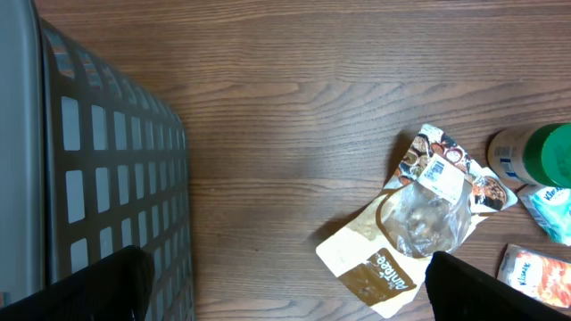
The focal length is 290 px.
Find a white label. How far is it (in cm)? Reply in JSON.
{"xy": [443, 175], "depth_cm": 31.9}
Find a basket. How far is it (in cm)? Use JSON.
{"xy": [106, 178], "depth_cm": 16.5}
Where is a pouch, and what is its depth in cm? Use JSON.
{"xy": [419, 222], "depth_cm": 33.5}
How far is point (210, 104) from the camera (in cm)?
37.7
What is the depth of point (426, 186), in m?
0.327
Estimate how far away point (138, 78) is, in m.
0.378
